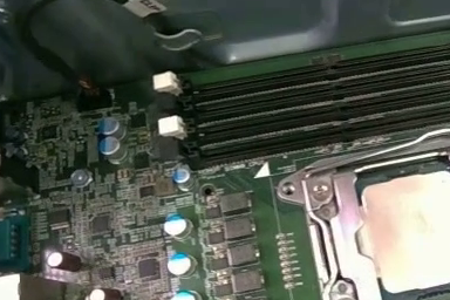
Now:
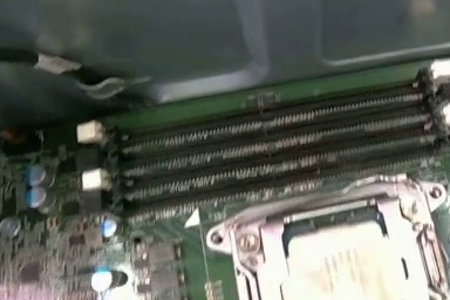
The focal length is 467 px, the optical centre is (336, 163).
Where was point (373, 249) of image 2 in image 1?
[447, 198]
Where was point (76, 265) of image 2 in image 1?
[146, 215]
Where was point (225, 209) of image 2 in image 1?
[295, 161]
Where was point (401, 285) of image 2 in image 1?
out of view
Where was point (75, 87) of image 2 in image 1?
[152, 38]
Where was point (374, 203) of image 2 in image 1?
[445, 155]
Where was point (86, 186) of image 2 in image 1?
[163, 131]
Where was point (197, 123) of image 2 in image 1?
[265, 80]
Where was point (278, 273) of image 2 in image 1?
[352, 222]
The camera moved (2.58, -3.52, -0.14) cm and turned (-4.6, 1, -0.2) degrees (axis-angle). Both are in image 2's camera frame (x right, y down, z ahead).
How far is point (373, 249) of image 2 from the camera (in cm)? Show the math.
Match in image 1: (447, 198)
Lens distortion: small
Without the rotation = (447, 198) rotated by (4.6, -1, 0.2) degrees = (438, 161)
Disparity in y = 161 - 249 = -88 px
Pixels from centre = 161 - 163 = -2 px
Depth = (focal length * move down - pixels from centre * move ahead) / disparity = (467 * (-3.52) - (-2) * (-0.14)) / (-88) = (-1643.84 - 0.28) / (-88) = -1644.12 / (-88) = 18.7 cm
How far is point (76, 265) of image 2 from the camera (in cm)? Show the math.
Match in image 1: (146, 215)
Lens distortion: small
Without the rotation = (146, 215) rotated by (4.6, -1, 0.2) degrees = (137, 177)
Disparity in y = 177 - 265 = -88 px
Pixels from centre = 177 - 163 = 14 px
Depth = (focal length * move down - pixels from centre * move ahead) / disparity = (467 * (-3.52) - 14 * (-0.14)) / (-88) = (-1643.84 - (-1.96)) / (-88) = -1641.88 / (-88) = 18.7 cm
